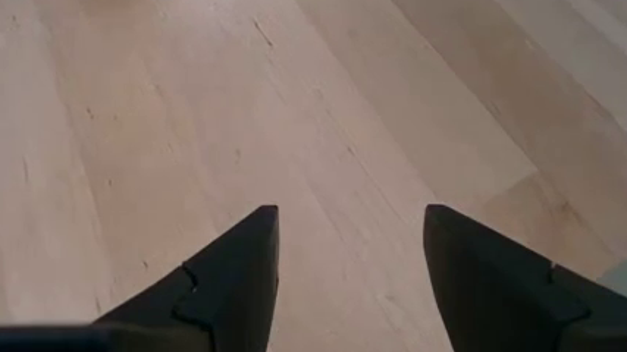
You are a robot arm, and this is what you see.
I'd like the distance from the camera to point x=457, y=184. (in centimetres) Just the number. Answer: 21.6
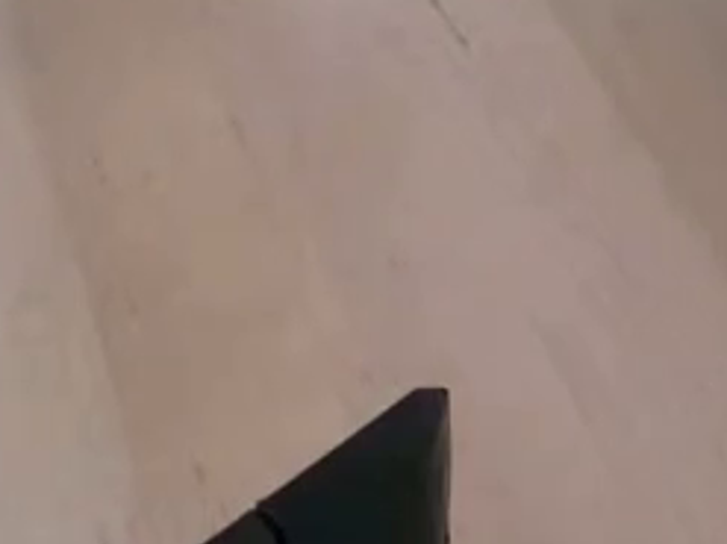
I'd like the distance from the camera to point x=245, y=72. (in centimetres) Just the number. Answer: 27.2
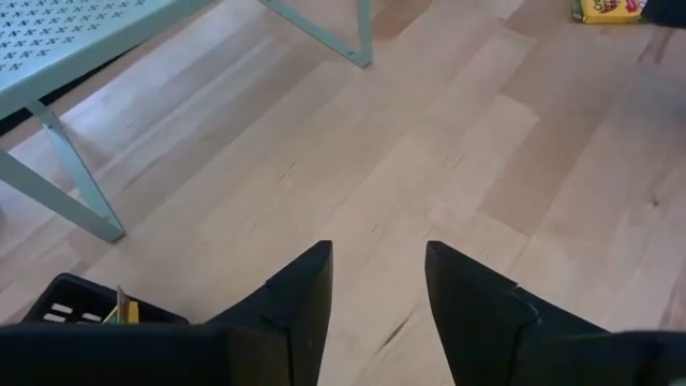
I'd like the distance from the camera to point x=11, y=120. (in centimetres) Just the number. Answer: 40.7
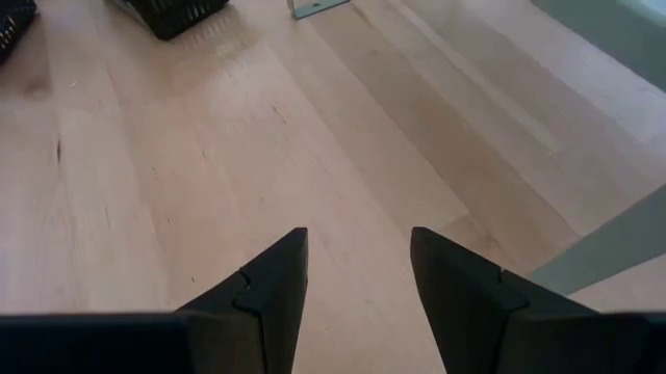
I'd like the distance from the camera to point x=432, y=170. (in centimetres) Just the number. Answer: 23.8
